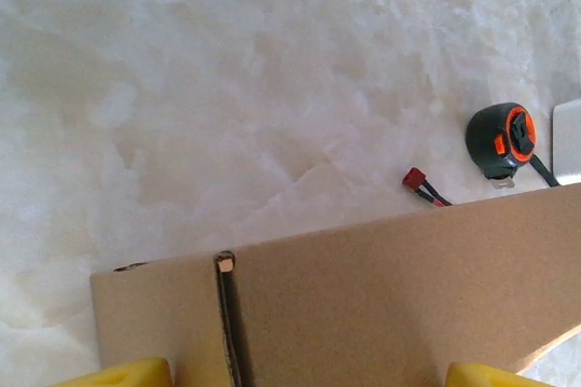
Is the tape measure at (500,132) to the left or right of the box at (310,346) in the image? right
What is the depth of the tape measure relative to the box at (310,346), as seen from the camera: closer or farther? farther
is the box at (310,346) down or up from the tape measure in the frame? down
